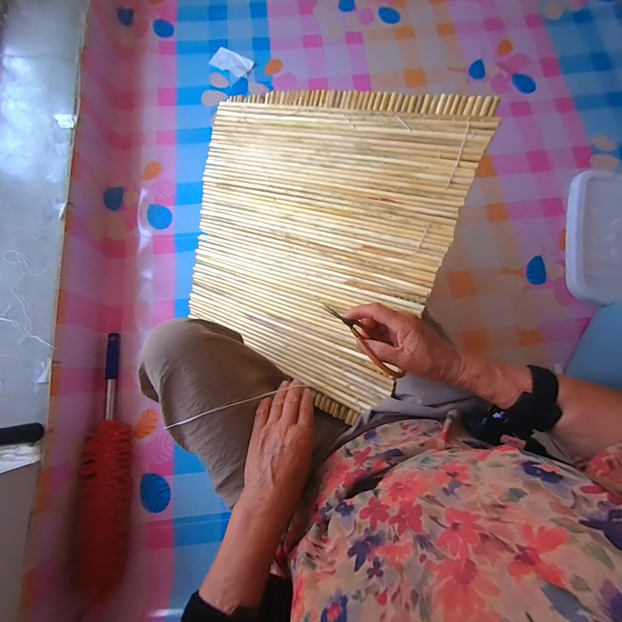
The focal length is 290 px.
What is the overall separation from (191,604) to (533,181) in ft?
3.71

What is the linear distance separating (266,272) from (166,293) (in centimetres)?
44.1

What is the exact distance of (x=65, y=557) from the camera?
1.919ft

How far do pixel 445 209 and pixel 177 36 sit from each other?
1125 mm

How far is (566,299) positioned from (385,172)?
68.7cm

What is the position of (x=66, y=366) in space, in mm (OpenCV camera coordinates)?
(-524, 119, 623)

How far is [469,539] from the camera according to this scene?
0.19 meters

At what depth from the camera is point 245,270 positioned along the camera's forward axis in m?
0.54

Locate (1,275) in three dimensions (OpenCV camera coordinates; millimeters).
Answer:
(-662, -75, 623)

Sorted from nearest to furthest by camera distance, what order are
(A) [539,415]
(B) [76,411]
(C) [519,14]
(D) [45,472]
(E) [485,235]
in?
(A) [539,415] → (D) [45,472] → (B) [76,411] → (E) [485,235] → (C) [519,14]

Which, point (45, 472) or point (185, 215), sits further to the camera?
point (185, 215)

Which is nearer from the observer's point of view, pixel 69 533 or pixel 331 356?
pixel 331 356

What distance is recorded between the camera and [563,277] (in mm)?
773

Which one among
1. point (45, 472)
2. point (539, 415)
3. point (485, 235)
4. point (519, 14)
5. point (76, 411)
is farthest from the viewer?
point (519, 14)

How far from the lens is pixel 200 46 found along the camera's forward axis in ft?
3.08

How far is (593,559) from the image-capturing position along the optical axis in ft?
0.50

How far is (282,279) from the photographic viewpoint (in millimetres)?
490

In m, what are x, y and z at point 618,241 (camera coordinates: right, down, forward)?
(0.818, -0.185, 0.774)

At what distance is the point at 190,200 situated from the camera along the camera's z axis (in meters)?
0.83

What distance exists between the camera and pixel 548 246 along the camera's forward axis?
79.3 centimetres

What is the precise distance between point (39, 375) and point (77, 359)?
0.240 feet

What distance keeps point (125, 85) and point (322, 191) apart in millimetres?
876

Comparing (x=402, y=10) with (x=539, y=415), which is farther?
(x=402, y=10)
